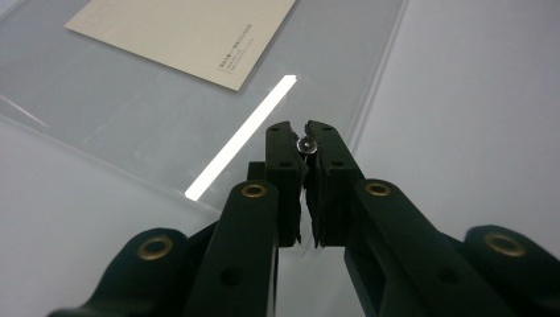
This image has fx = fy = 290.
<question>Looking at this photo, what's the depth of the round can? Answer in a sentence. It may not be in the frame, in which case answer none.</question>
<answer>none</answer>
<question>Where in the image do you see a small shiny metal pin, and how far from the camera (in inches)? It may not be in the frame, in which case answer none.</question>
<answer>(304, 144), 3.9 in</answer>
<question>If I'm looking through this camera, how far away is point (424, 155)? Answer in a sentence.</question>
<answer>It's 6.1 in away.</answer>
